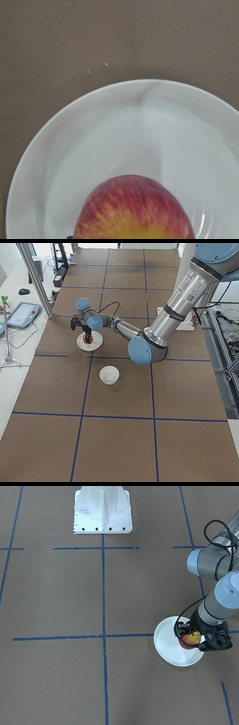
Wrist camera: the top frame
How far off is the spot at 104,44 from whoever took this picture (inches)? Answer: roughly 6.6 inches
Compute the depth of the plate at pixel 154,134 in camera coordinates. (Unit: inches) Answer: roughly 6.5 inches
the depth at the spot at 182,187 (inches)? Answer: roughly 6.5 inches
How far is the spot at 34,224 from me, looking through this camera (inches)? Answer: roughly 6.1 inches
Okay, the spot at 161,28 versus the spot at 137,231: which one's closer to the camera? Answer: the spot at 137,231
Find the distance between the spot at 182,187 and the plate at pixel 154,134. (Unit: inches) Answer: roughly 1.7 inches
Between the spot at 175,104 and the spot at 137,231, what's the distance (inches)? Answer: roughly 3.3 inches
